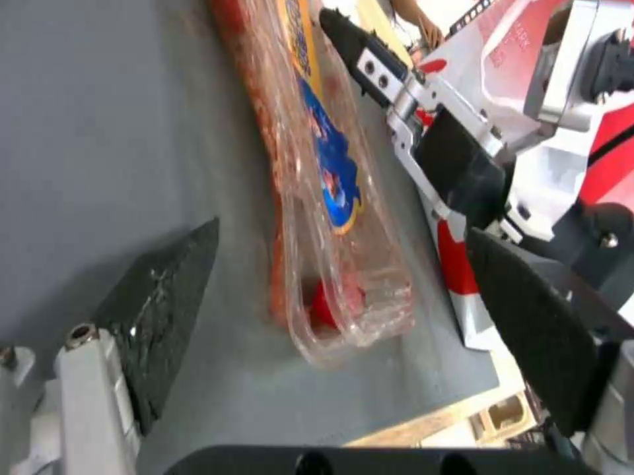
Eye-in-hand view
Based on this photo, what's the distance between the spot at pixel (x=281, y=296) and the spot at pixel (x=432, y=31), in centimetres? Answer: 189.8 centimetres
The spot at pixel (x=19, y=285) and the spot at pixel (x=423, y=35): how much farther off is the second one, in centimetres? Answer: 163.3 centimetres
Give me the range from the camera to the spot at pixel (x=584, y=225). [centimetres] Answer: 15.6 centimetres
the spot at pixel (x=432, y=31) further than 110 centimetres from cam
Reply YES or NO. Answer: YES
